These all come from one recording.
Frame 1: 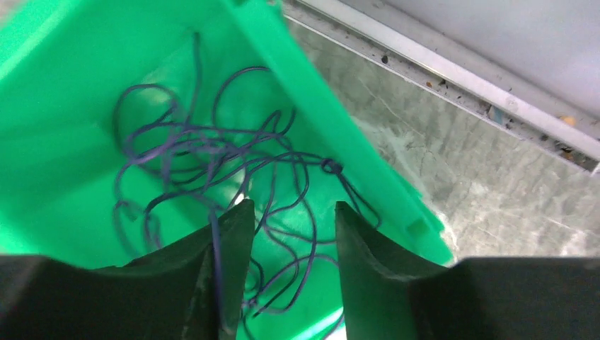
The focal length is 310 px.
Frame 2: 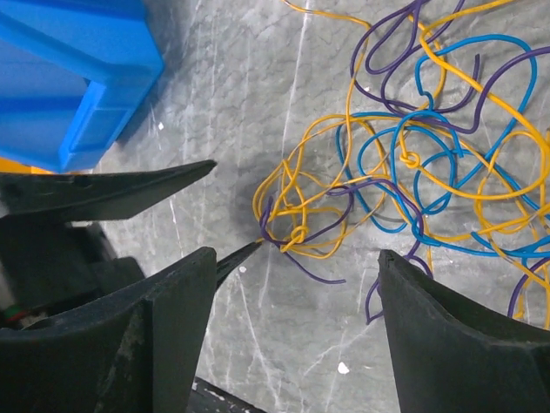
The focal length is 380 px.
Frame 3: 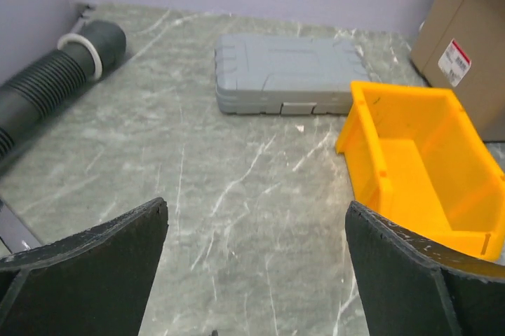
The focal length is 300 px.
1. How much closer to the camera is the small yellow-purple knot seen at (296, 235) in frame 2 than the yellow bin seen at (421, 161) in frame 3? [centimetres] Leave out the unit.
11.6
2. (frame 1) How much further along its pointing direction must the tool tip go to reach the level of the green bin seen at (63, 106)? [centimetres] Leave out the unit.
1.6
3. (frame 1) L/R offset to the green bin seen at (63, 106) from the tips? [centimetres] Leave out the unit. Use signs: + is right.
-9.3
